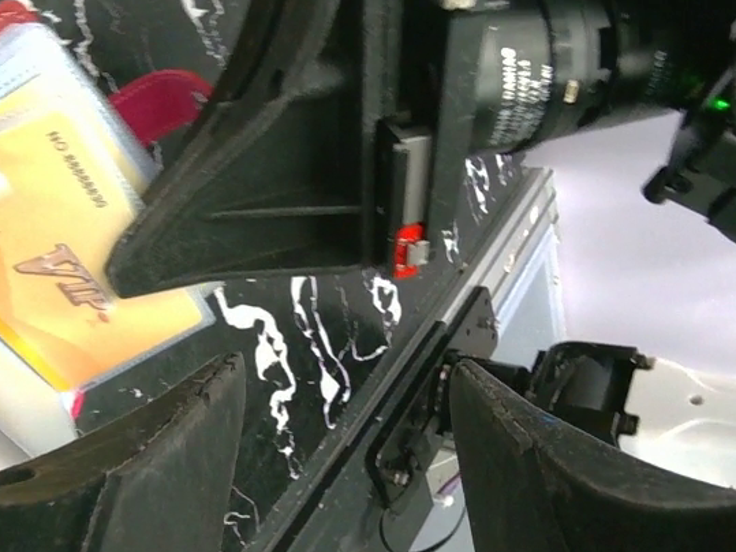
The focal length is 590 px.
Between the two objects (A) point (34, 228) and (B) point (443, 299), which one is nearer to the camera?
(A) point (34, 228)

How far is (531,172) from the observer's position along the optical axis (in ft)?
2.008

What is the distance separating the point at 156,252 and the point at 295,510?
0.715 feet

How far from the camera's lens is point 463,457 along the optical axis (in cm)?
13.0

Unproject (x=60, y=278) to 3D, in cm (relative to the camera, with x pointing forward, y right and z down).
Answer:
(17.3, -9.2, 0.1)

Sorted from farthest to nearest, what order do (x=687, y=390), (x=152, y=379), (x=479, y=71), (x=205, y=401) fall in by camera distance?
(x=687, y=390)
(x=152, y=379)
(x=479, y=71)
(x=205, y=401)

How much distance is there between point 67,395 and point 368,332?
0.683 ft

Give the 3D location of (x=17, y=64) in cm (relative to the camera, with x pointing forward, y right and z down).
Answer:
(16.1, -9.7, -5.8)

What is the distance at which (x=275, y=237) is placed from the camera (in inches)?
7.33

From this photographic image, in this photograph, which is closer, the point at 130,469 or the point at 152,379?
the point at 130,469

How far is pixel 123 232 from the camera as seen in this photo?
174mm

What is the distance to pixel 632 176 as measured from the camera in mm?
582

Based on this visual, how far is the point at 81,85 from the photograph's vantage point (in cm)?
16.4

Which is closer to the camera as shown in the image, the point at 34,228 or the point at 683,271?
the point at 34,228

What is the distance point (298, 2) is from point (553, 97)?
0.079 metres

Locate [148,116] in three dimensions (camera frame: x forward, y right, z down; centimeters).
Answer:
(22.1, -8.3, -6.0)

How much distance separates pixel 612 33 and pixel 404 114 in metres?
0.068

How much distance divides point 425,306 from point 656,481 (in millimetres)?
372

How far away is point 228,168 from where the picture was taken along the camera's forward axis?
16.3 cm

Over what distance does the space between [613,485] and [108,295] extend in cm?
15.9

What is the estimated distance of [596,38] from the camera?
0.173 meters

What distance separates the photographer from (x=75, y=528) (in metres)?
0.059

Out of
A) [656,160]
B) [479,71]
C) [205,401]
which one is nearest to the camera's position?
[205,401]
